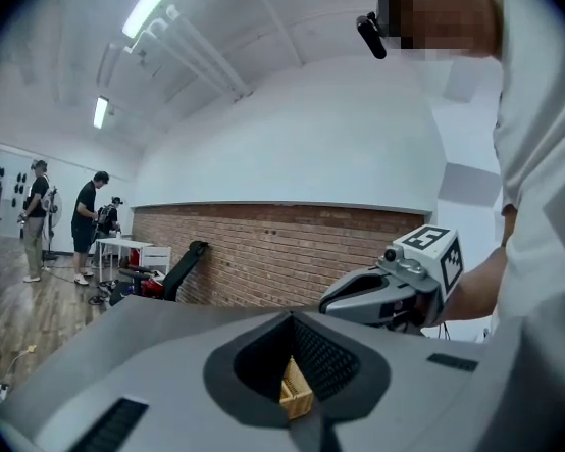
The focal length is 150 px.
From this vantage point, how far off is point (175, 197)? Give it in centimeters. Roughly 188 cm
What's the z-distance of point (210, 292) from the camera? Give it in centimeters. Roughly 154 cm
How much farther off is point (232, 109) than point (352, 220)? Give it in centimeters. Roughly 63 cm
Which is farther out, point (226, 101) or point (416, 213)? Point (226, 101)
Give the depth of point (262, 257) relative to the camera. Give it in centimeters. Roughly 130 cm
